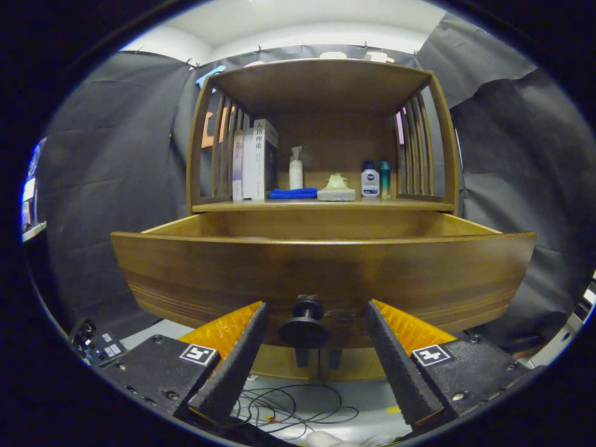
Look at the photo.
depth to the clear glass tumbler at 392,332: No clear glass tumbler in view.
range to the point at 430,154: 38.3 cm.
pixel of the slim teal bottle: 385,179
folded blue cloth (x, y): 293,194
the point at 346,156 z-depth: 65.3 cm.
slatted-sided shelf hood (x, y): 321,84
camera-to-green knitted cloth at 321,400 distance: Not in this picture.
